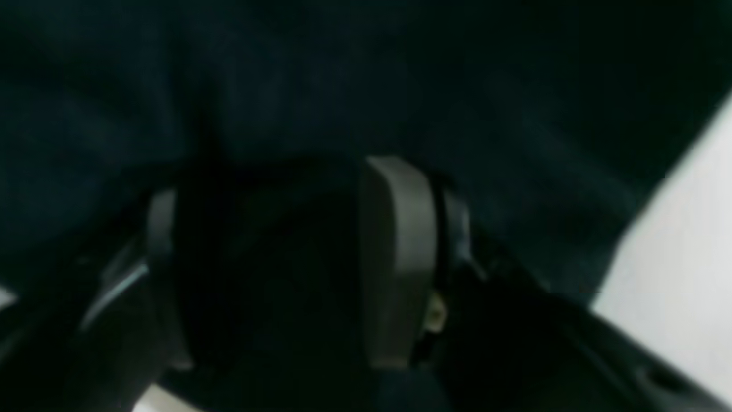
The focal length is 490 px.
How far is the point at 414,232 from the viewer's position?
8.5 cm

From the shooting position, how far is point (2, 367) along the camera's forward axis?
52 millimetres

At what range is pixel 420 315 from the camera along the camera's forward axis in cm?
8.9

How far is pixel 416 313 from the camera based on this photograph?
0.290 feet

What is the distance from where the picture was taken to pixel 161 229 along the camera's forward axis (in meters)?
0.080

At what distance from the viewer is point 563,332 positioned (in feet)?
0.227

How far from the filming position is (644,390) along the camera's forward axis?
2.36 inches

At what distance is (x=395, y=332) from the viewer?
90 millimetres
